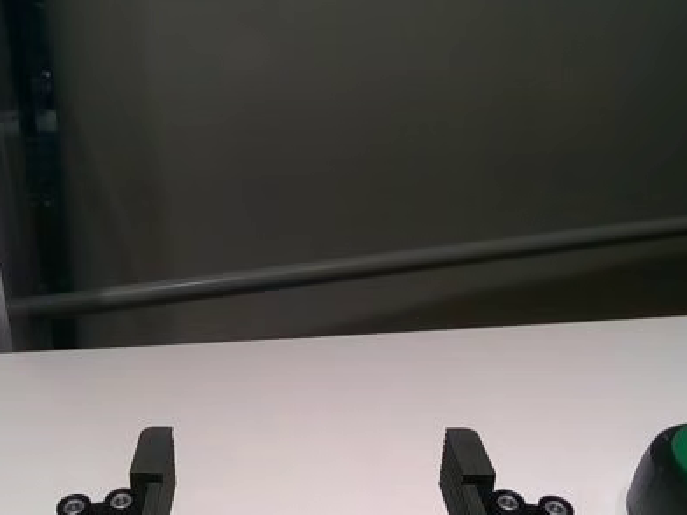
Q1. What's the range from the camera to pixel (435, 69)? Measure in cm.
A1. 87.1

Q2. In terms of depth, which comes first from the camera: pixel (165, 321) or pixel (614, 388)?
A2. pixel (614, 388)

Q3. What's the z-distance of pixel (170, 219) from the camera? Measure in cm.
A3. 83.1

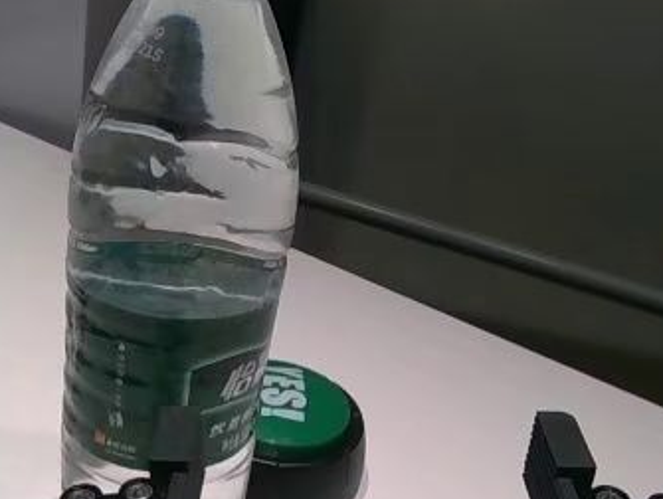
Q4. What's the range from the camera to pixel (404, 488)? Measure in cm.
A4. 31.5

Q5. In terms of depth, which comes first from the camera: pixel (24, 351) or pixel (278, 240)?
A5. pixel (278, 240)

Q6. What's the z-distance of pixel (224, 34) from the camera? Measure in cm.
A6. 16.9

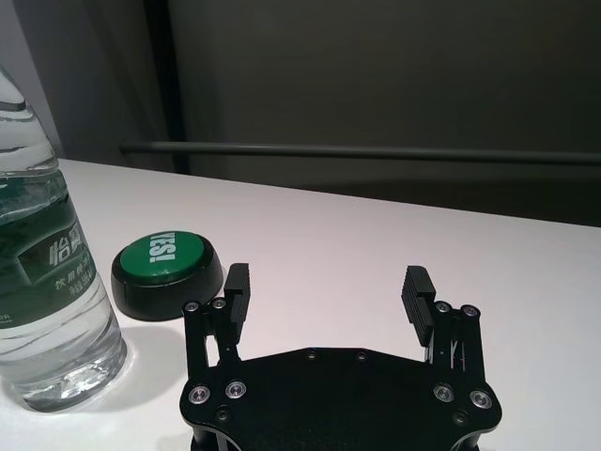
Q7. What's the range from the camera to pixel (319, 27)? Measure in cm.
A7. 76.0

Q8. In terms of depth, which comes first from the camera: pixel (400, 319) or pixel (159, 102)?
A8. pixel (400, 319)

Q9. What's the z-distance of pixel (542, 293) from the camera? Measure in cm.
A9. 31.9

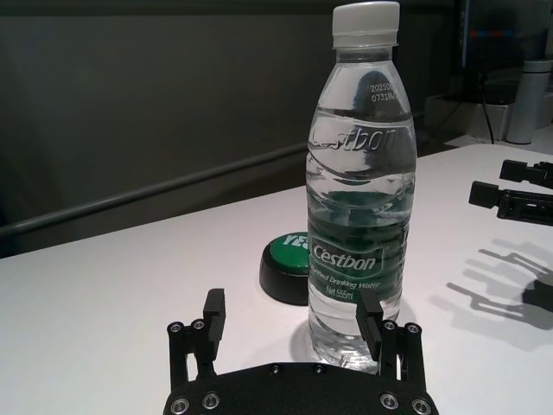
Q10. What's the range from the camera to pixel (38, 47)? Measure in cm.
A10. 65.9

Q11. In terms of depth, which comes first from the camera: pixel (435, 62) or pixel (92, 99)?
A11. pixel (92, 99)

Q12. What's the z-distance of pixel (183, 376) from the camera? Measure in cm.
A12. 12.2

